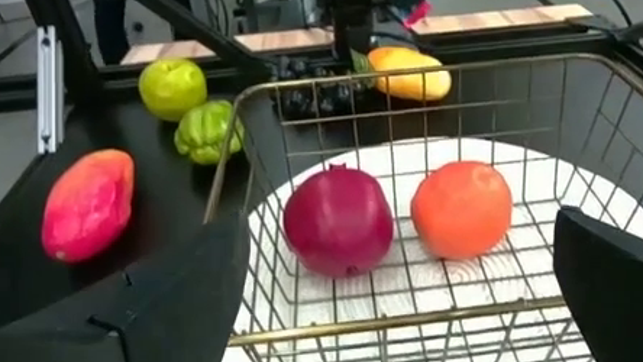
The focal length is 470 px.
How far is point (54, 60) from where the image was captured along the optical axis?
0.582 metres

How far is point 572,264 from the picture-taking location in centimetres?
9.3

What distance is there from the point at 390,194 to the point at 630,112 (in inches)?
11.72

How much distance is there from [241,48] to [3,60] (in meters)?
3.079

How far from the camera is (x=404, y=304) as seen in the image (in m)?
0.339

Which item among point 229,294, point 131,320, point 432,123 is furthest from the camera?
point 432,123

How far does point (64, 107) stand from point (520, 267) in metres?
0.585

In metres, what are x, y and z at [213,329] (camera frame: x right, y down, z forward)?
(-0.019, 0.027, 0.090)

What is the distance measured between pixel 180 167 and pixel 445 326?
318 mm

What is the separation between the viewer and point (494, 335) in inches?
12.19

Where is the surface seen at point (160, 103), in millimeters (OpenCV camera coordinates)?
(-179, -88, 544)

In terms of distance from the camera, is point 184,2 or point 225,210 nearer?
point 225,210

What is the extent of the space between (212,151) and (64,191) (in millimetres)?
125

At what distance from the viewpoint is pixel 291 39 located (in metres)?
0.737

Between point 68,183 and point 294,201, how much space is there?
205mm

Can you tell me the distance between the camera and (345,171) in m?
0.348

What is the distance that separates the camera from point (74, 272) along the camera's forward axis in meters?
0.407

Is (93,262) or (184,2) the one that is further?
(184,2)

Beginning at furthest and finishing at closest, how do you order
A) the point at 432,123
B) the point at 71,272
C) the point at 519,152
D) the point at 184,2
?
the point at 184,2, the point at 432,123, the point at 519,152, the point at 71,272

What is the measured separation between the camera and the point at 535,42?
622 millimetres

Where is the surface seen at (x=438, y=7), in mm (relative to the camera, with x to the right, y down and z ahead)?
(755, -1117, 2930)

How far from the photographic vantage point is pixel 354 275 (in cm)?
33.7
